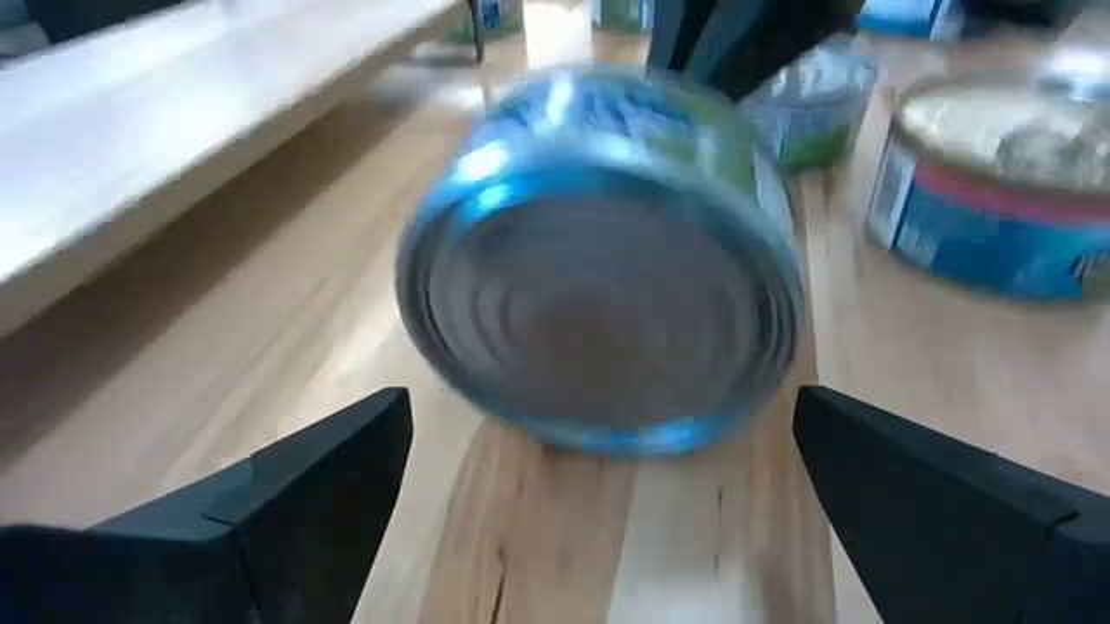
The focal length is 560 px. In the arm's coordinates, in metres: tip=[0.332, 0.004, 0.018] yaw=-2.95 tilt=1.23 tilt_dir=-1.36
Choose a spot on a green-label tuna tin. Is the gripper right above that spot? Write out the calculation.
Green-label tuna tin: pixel (599, 279)
Where the gripper would land: (612, 513)
Error right in the picture ≈ -0.001 m
Error up in the picture ≈ 0.012 m
Picture right, in the arm's axes = (cos(yaw), sin(yaw)) = (cos(-2.95), sin(-2.95)) = (-0.982, -0.190)
Picture up, in the arm's axes = (-sin(yaw), cos(yaw)) = (0.190, -0.982)
Move = error right × picture right + error up × picture up = -0.001 × (-0.982, -0.190) + 0.012 × (0.190, -0.982) = (0.003, -0.012) m
Target = tip + move = (0.332, 0.004) + (0.003, -0.012) = (0.335, -0.008) m
Distance to move = √(0.003² + (-0.012)²) = 0.012 m
Lined up (within 0.02 m)? 0.012 < 0.02, so yes
